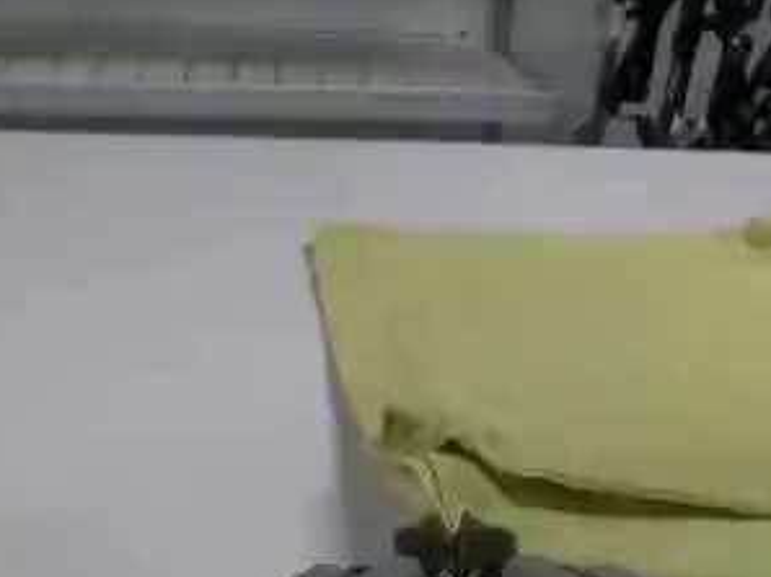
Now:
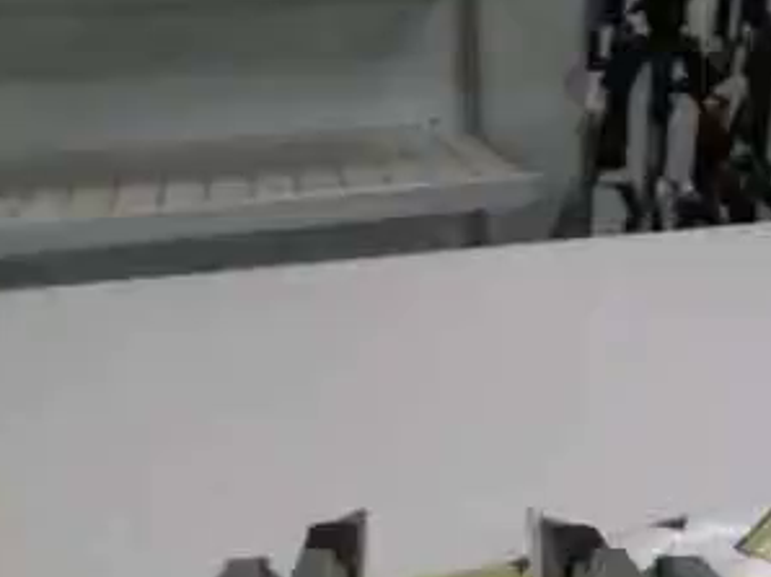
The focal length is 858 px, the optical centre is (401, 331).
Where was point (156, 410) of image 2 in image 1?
[169, 238]
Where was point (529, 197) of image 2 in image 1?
[547, 116]
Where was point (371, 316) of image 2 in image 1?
[372, 187]
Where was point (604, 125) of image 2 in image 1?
[626, 58]
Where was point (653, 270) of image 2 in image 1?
[640, 178]
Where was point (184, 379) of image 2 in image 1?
[197, 217]
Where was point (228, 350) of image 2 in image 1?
[239, 199]
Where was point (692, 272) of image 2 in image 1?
[675, 184]
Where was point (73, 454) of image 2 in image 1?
[94, 262]
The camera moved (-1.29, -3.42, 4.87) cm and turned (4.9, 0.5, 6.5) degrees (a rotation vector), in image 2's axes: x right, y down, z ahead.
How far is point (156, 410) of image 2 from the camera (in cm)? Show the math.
Match in image 1: (169, 238)
Lens distortion: small
Corrected for the turn = (169, 238) rotated by (-4.9, -0.5, -6.5) degrees = (157, 339)
Disparity in y = 339 - 410 = -71 px
Pixels from centre = 339 - 331 = 8 px
Depth = (focal length × move down - pixels from centre × move ahead) / disparity = (858 × (-3.42) - 8 × 4.87) / (-71) = (-2934.36 - 38.96) / (-71) = -2973.32 / (-71) = 41.9 cm
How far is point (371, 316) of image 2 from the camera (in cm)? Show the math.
Match in image 1: (372, 187)
Lens distortion: small
Corrected for the turn = (372, 187) rotated by (-4.9, -0.5, -6.5) degrees = (353, 266)
Disparity in y = 266 - 316 = -50 px
Pixels from centre = 266 - 331 = -65 px
Depth = (focal length × move down - pixels from centre × move ahead) / disparity = (858 × (-3.42) - (-65) × 4.87) / (-50) = (-2934.36 - (-316.55)) / (-50) = -2617.81 / (-50) = 52.4 cm
